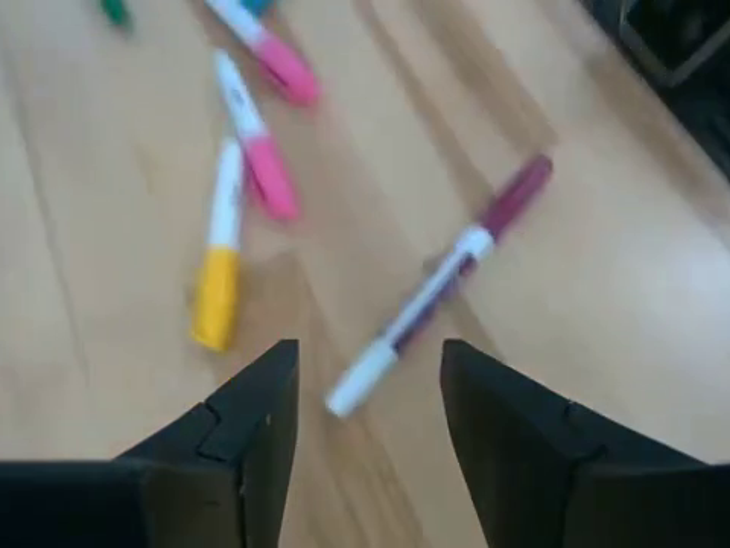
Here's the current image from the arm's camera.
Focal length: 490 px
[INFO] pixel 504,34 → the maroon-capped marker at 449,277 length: 13.6 centimetres
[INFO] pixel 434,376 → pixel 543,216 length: 8.3 centimetres
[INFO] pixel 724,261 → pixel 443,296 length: 11.9 centimetres
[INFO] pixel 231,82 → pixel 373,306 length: 11.6 centimetres
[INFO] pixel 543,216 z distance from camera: 21.0 centimetres
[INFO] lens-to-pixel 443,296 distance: 18.9 centimetres
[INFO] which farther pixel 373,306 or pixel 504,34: Pixel 504,34
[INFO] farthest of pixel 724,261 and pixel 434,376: Pixel 724,261
